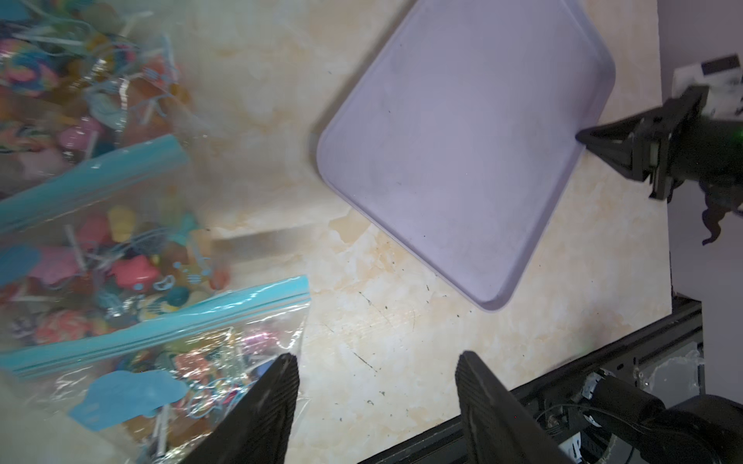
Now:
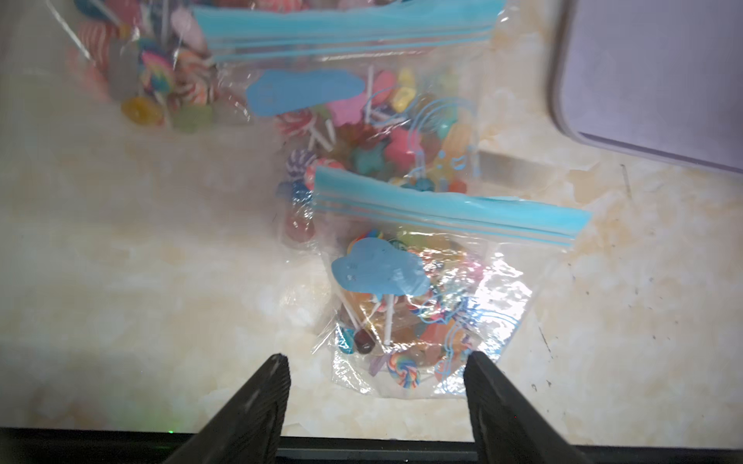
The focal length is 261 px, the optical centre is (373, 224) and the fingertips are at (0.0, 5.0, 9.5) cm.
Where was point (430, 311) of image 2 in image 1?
[200, 405]
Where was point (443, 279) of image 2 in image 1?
[222, 364]
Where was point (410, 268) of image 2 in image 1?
[160, 381]
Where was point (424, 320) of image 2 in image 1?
[195, 416]
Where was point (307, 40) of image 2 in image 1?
out of view
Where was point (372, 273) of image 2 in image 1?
[120, 402]
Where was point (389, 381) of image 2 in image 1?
out of view
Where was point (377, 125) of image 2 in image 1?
[99, 266]
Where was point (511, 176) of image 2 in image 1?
[276, 245]
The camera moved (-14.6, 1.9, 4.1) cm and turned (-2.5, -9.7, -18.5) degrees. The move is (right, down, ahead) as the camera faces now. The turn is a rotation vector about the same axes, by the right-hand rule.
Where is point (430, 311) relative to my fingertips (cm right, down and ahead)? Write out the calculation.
In image 1: (200, 405)
Lens distortion: small
With the camera's turn undone = (200, 405) rotated by (2.5, 9.7, 18.5) degrees = (221, 323)
Parallax in x = 221 − 430 = -209 px
Pixels from centre = 221 − 373 = -152 px
Depth = (focal length × move right − pixels from centre × move ahead) ÷ parallax = (261 × (-14.6) − (-152) × 4.1) ÷ (-209) = (-3810.6 − (-623.2)) ÷ (-209) = -3187.4 ÷ (-209) = 15.3 cm
Right of the camera ≈ 3.4 cm
Down from the camera ≈ 4.8 cm
From the fingertips = (right, down, depth) − fingertips = (3.4, 4.8, 15.3) − (0.0, 5.0, 9.5) = (3.4, -0.2, 5.8) cm
Would the fingertips close on that exact spot? no
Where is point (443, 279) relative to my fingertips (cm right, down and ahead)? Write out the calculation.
In image 1: (222, 364)
Lens distortion: small
With the camera's turn undone = (222, 364) rotated by (2.5, 9.7, 18.5) degrees = (248, 296)
Parallax in x = 248 − 443 = -195 px
Pixels from centre = 248 − 373 = -125 px
Depth = (focal length × move right − pixels from centre × move ahead) ÷ parallax = (261 × (-14.6) − (-125) × 4.1) ÷ (-195) = (-3810.6 − (-512.5)) ÷ (-195) = -3298.1 ÷ (-195) = 16.9 cm
Right of the camera ≈ 4.6 cm
Down from the camera ≈ 3.4 cm
From the fingertips = (right, down, depth) − fingertips = (4.6, 3.4, 16.9) − (0.0, 5.0, 9.5) = (4.6, -1.6, 7.4) cm
Would the fingertips close on that exact spot? no
